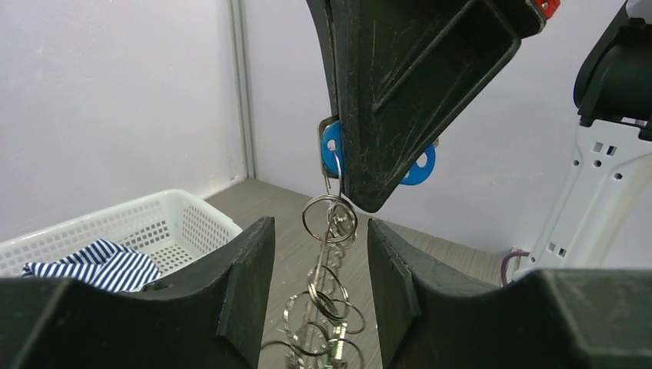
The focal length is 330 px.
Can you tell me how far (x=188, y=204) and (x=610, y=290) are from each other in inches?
27.06

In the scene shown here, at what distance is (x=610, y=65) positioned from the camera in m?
0.28

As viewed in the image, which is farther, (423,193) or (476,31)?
(423,193)

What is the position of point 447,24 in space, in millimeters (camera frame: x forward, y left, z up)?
(109, -40, 54)

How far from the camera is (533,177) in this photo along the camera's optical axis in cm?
60.6

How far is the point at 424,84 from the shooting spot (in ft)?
0.39

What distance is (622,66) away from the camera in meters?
0.28

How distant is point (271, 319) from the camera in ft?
1.70

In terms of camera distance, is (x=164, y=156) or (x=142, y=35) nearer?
(x=142, y=35)

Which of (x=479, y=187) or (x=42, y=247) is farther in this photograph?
(x=479, y=187)

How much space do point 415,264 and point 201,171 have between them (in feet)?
2.85

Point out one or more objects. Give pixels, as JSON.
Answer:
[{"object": "small split ring", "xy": [329, 218]}]

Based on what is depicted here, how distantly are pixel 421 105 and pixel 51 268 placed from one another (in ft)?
2.06

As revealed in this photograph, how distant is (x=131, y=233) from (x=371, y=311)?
474mm

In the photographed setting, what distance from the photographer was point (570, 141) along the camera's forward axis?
55.6 centimetres

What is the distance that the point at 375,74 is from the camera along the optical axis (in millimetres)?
112

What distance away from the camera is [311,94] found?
0.81 meters

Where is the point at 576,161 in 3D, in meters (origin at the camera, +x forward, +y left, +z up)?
(0.316, -0.241, 0.025)
